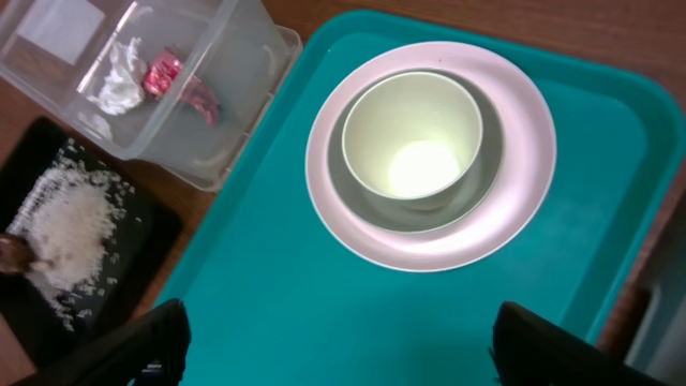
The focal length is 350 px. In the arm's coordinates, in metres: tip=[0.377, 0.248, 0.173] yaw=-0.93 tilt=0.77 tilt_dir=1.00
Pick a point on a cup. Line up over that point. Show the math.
Cup: at (413, 161)
Where the gripper would land: (417, 302)
Gap right in the image ≈ 0.003 m
Gap up in the image ≈ 0.109 m
Image right, in the arm's axes = (cos(yaw), sin(yaw)) = (cos(-0.93), sin(-0.93)) = (0.598, -0.802)
Image up, in the arm's axes = (-sin(yaw), cos(yaw)) = (0.802, 0.598)
Move = gap right × image right + gap up × image up = 0.003 × (0.598, -0.802) + 0.109 × (0.802, 0.598) = (0.089, 0.063) m
New position = tip + move = (0.377, 0.248) + (0.089, 0.063) = (0.466, 0.311) m
Length of the move = √(0.089² + 0.063²) = 0.109 m
Lined up before moving (within 0.02 m)? 0.109 ≥ 0.02, so no
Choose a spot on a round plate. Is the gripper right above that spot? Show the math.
Round plate: at (515, 193)
Where the gripper would land: (417, 302)
Gap right in the image ≈ 0.073 m
Gap up in the image ≈ 0.075 m
Image right, in the arm's axes = (cos(yaw), sin(yaw)) = (cos(-0.93), sin(-0.93)) = (0.598, -0.802)
Image up, in the arm's axes = (-sin(yaw), cos(yaw)) = (0.802, 0.598)
Move = gap right × image right + gap up × image up = 0.073 × (0.598, -0.802) + 0.075 × (0.802, 0.598) = (0.104, -0.014) m
New position = tip + move = (0.377, 0.248) + (0.104, -0.014) = (0.481, 0.234) m
Length of the move = √(0.104² + (-0.014)²) = 0.105 m
Lined up (within 0.02 m)? 0.105 ≥ 0.02, so no
